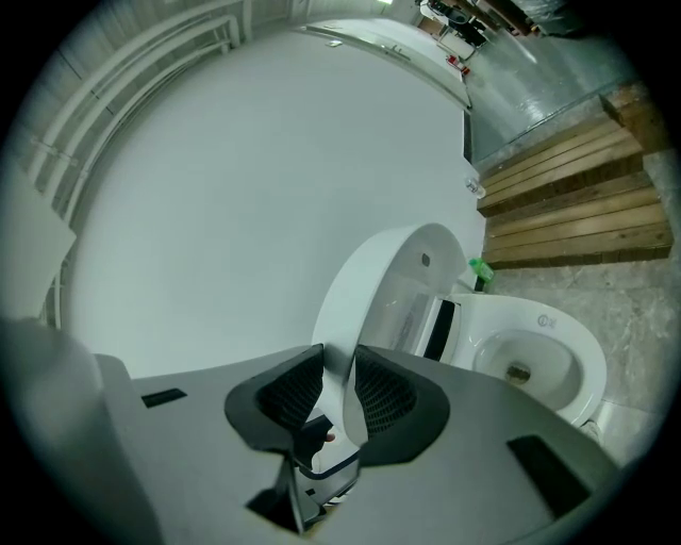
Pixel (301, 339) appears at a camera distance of twenty-two inches.
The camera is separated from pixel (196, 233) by nineteen inches.
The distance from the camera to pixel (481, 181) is thirty-two inches.
